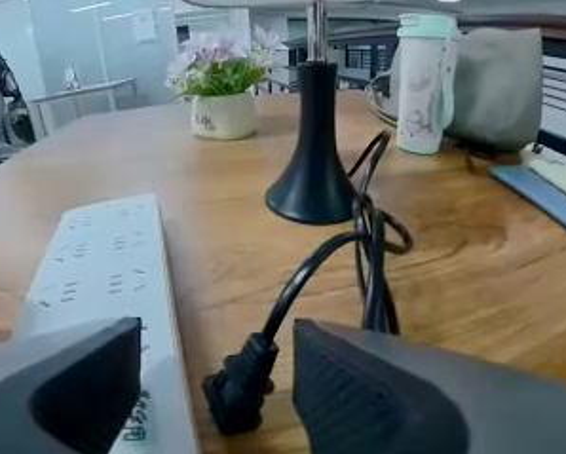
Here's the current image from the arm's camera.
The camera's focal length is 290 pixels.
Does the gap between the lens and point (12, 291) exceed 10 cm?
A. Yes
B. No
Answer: A
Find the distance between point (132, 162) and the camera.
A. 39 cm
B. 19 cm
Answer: A
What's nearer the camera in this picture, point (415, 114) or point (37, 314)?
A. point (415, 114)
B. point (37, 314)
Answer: B
